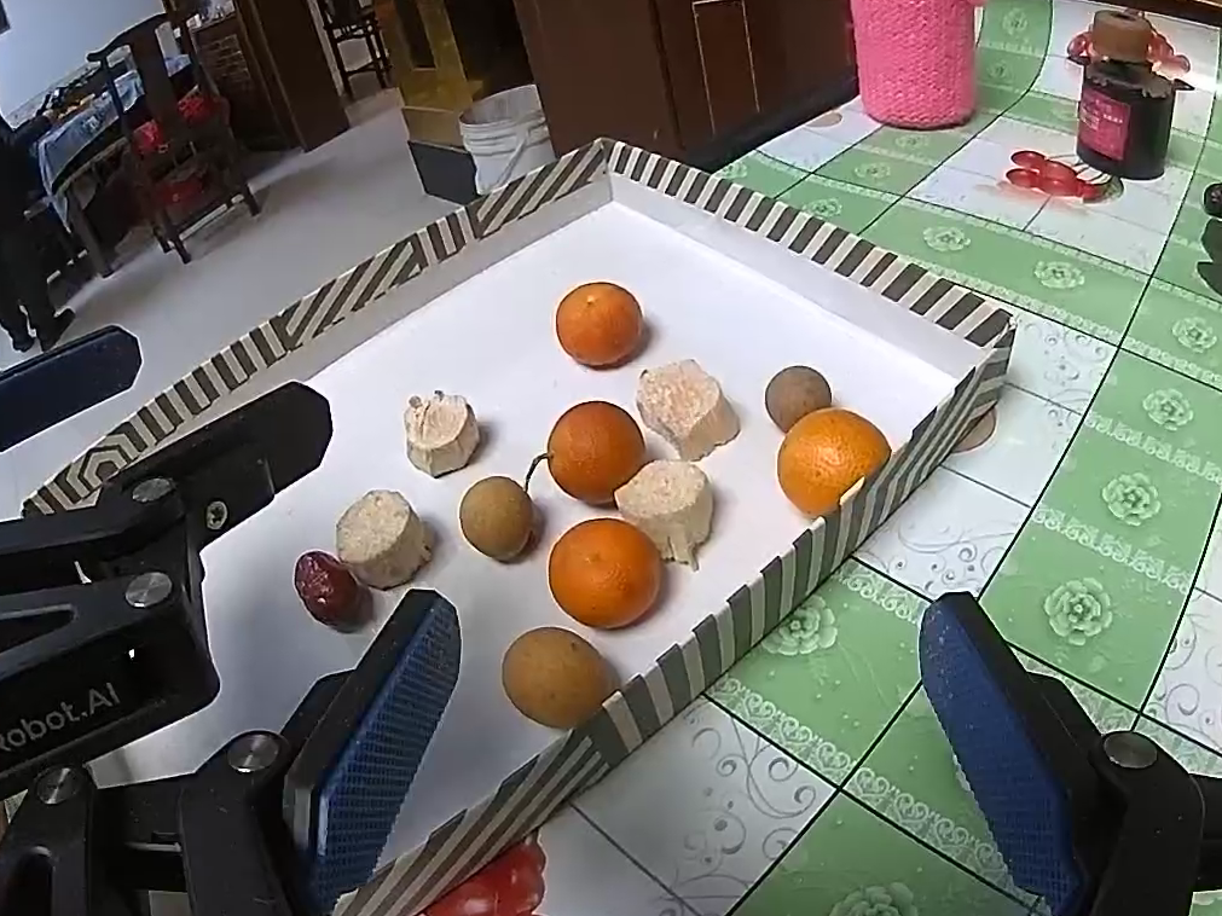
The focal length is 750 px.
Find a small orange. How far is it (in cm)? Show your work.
Position in the image: (602, 326)
Endpoints: (555, 324), (643, 324)
Span in pixels = 643 - 555 = 88 px
Actual span ≈ 3.2 cm
Depth = focal length * actual span / span in pixels = 750 * 3.2 / 88 = 27.3 cm
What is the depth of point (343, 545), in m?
0.213
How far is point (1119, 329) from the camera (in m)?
0.263
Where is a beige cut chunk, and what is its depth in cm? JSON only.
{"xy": [380, 533], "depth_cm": 21.2}
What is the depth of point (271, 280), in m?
2.116
